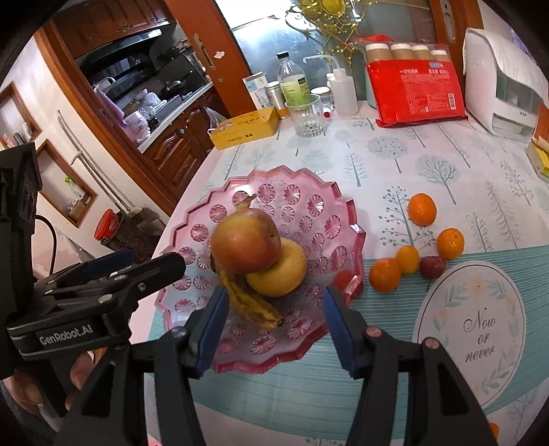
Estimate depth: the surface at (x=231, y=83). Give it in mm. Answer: Around 539 mm
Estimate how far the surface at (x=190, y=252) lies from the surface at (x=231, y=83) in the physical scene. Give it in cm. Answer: Around 57.3 cm
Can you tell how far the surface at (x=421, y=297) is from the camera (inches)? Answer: Around 7.8 in
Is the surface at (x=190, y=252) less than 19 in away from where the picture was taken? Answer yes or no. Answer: Yes
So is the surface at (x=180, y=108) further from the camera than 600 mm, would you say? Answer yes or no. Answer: Yes
